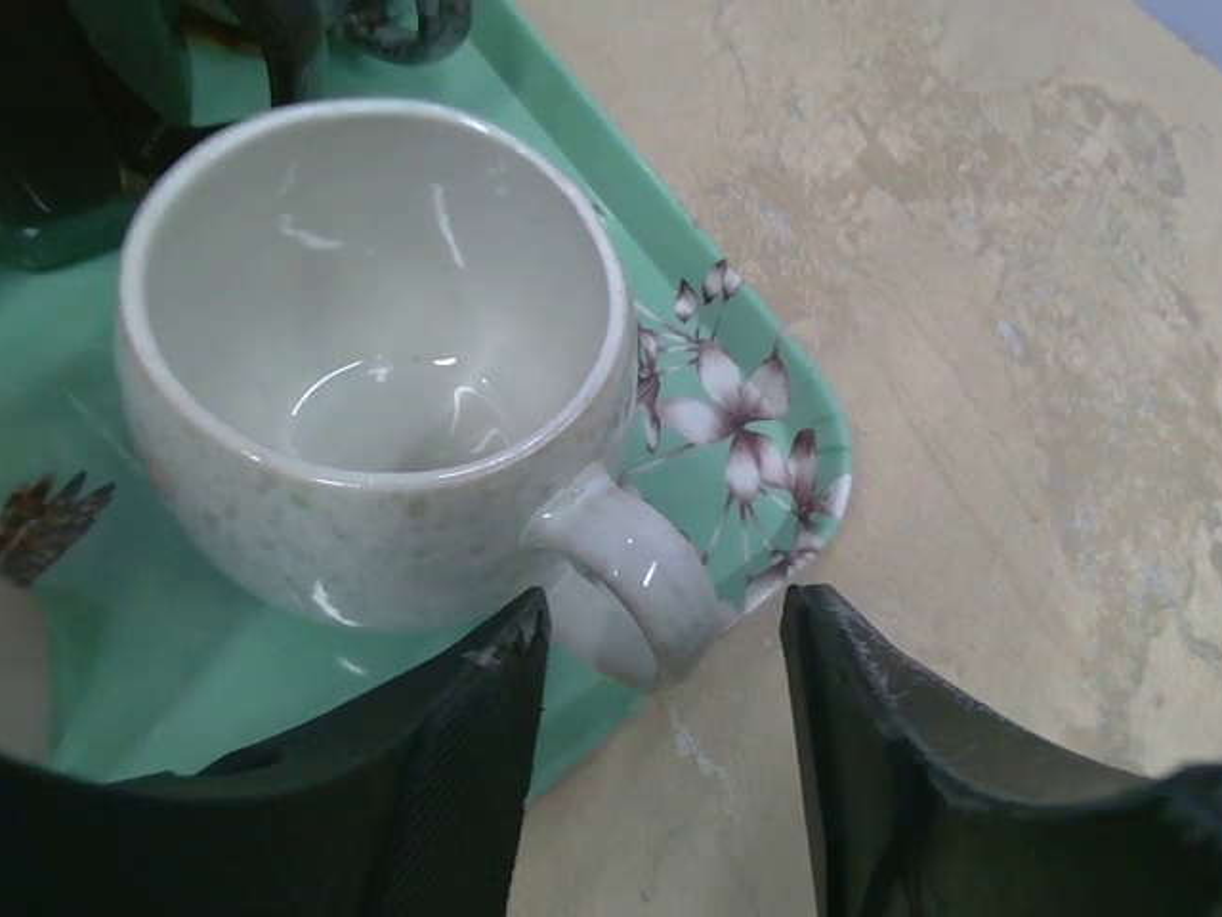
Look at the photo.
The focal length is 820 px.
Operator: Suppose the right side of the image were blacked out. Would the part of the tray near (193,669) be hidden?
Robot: No.
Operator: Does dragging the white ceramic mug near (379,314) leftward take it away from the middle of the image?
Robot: Yes.
